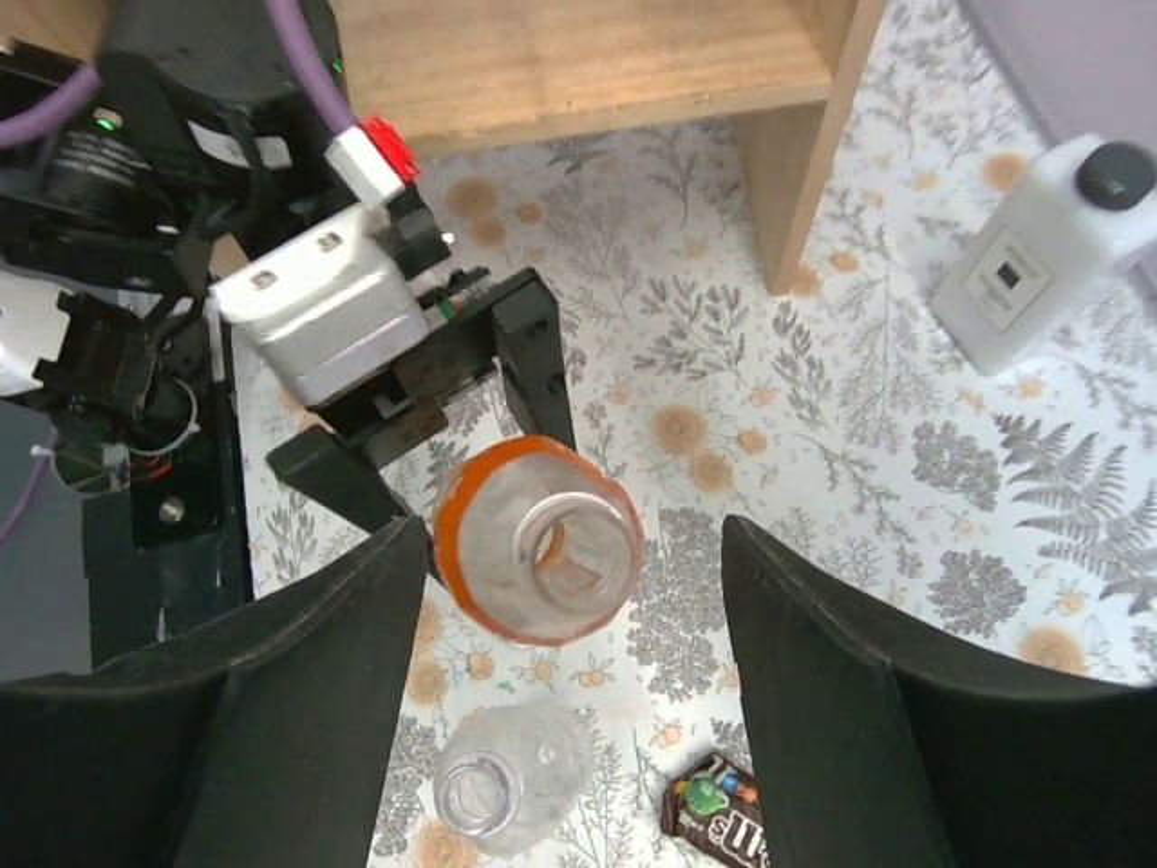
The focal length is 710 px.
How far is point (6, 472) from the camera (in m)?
0.575
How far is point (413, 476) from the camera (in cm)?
53.9
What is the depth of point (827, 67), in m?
0.364
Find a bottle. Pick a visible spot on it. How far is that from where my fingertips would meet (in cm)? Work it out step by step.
Where the fingertips would meet: at (572, 533), depth ≈ 14.9 cm
Bottle: at (1074, 225), depth ≈ 38.8 cm
Forward = object depth - fingertip depth = 38.8 - 14.9 = 23.9 cm
Right of the fingertips ≈ 27.6 cm
Down from the fingertips ≈ -13.9 cm
Total distance = √(forward² + right² + down²) = √(23.9² + 27.6² + (-13.9)²) = 39.1 cm
